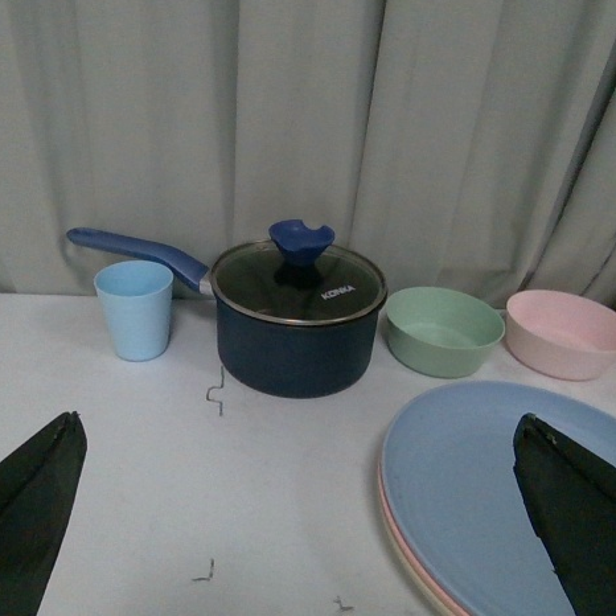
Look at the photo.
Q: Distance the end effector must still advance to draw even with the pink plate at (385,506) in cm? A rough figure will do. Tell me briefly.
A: That'd be 17 cm.
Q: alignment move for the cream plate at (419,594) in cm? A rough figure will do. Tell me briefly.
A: Shift 11 cm right and 26 cm down.
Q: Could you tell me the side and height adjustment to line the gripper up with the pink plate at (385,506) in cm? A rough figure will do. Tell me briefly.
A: Jog 9 cm right and 24 cm down.
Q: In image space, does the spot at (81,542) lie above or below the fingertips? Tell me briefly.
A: In the image, the spot at (81,542) is below the fingertips.
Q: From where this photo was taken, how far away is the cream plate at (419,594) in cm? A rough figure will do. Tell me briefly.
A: It's about 33 cm away.
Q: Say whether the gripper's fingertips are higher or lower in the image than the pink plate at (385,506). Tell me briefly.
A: The gripper's fingertips are higher in the image.
